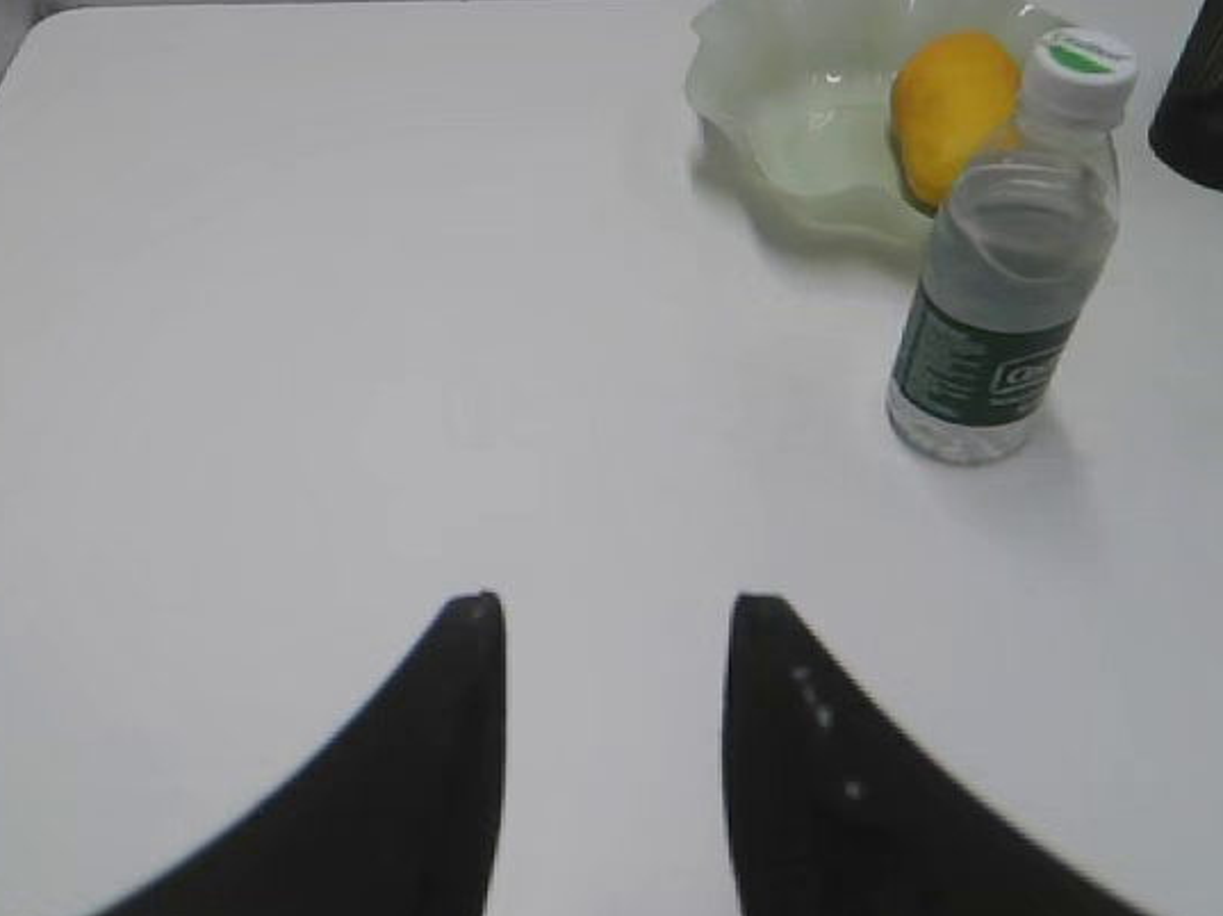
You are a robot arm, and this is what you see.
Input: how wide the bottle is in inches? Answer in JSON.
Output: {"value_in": 2.2}
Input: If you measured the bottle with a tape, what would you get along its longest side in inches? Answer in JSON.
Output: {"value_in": 6.6}
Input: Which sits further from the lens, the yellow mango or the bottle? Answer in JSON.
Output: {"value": "yellow mango"}
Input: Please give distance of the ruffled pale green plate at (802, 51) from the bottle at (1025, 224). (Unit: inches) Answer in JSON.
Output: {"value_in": 11.1}
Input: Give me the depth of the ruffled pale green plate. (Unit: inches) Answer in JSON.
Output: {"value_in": 24.3}
